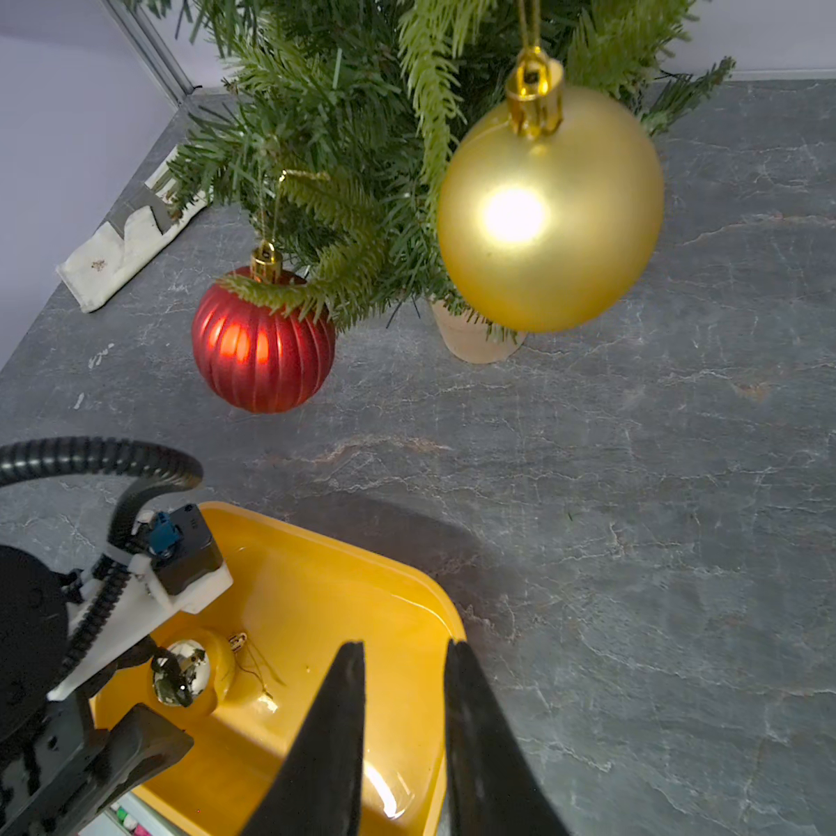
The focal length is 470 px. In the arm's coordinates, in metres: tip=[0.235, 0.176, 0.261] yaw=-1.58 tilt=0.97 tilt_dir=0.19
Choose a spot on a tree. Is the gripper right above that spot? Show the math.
Tree: at (361, 82)
Spot straight below the gripper: (509, 670)
Offset right in the picture ≈ -0.013 m
Offset up in the picture ≈ 0.178 m
Picture right, in the arm's axes = (cos(yaw), sin(yaw)) = (cos(-1.58), sin(-1.58)) = (-0.009, -1.000)
Picture up, in the arm's axes = (-sin(yaw), cos(yaw)) = (1.000, -0.009)
Move = offset right × picture right + offset up × picture up = -0.013 × (-0.009, -1.000) + 0.178 × (1.000, -0.009) = (0.178, 0.011) m
Goal = tip + move = (0.235, 0.176) + (0.178, 0.011) = (0.413, 0.187) m
Length of the move = √(0.178² + 0.011²) = 0.178 m
Lined up (within 0.02 m)? 0.178 ≥ 0.02, so no
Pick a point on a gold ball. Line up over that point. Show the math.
Gold ball: at (551, 207)
Spot straight below the gripper: (509, 670)
Offset right in the picture ≈ 0.042 m
Offset up in the picture ≈ 0.088 m
Picture right, in the arm's axes = (cos(yaw), sin(yaw)) = (cos(-1.58), sin(-1.58)) = (-0.009, -1.000)
Picture up, in the arm's axes = (-sin(yaw), cos(yaw)) = (1.000, -0.009)
Move = offset right × picture right + offset up × picture up = 0.042 × (-0.009, -1.000) + 0.088 × (1.000, -0.009) = (0.088, -0.043) m
Goal = tip + move = (0.235, 0.176) + (0.088, -0.043) = (0.323, 0.133) m
Length of the move = √(0.088² + (-0.043)²) = 0.098 m
Lined up before the move (within 0.02 m)? 0.098 ≥ 0.02, so no
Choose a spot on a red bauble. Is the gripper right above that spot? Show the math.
Red bauble: at (263, 355)
Spot straight below the gripper: (509, 670)
Offset right in the picture ≈ -0.063 m
Offset up in the picture ≈ 0.098 m
Picture right, in the arm's axes = (cos(yaw), sin(yaw)) = (cos(-1.58), sin(-1.58)) = (-0.009, -1.000)
Picture up, in the arm's axes = (-sin(yaw), cos(yaw)) = (1.000, -0.009)
Move = offset right × picture right + offset up × picture up = -0.063 × (-0.009, -1.000) + 0.098 × (1.000, -0.009) = (0.099, 0.062) m
Goal = tip + move = (0.235, 0.176) + (0.099, 0.062) = (0.334, 0.238) m
Length of the move = √(0.099² + 0.062²) = 0.117 m
Lined up (within 0.02 m)? 0.117 ≥ 0.02, so no
